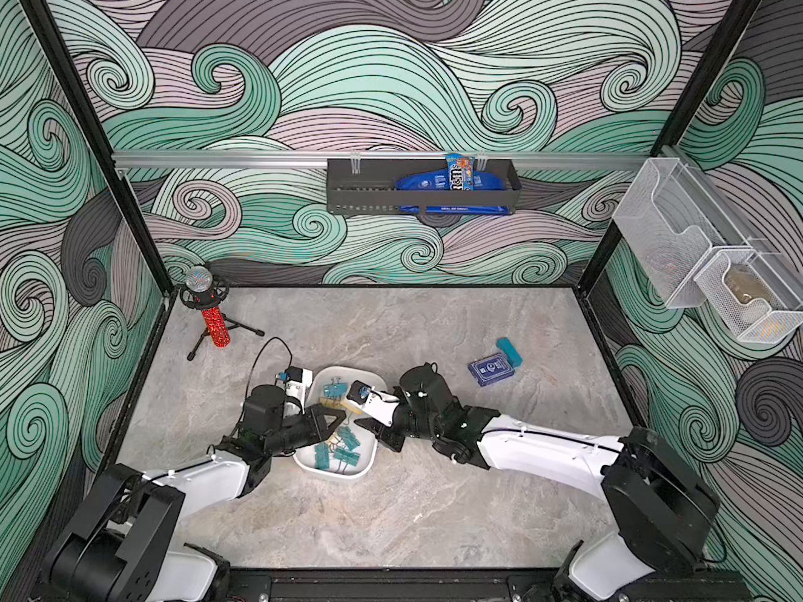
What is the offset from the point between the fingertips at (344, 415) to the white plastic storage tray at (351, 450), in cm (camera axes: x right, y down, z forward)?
1.3, 8.4, 5.2
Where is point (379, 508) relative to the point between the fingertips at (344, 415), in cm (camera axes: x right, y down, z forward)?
6.7, 17.6, -1.6
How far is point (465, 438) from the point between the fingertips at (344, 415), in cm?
30.1
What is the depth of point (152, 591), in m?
0.459
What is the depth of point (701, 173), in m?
0.851
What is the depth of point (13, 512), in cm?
71.9
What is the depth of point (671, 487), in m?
0.481
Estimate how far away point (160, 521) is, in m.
0.442
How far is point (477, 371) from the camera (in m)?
1.039
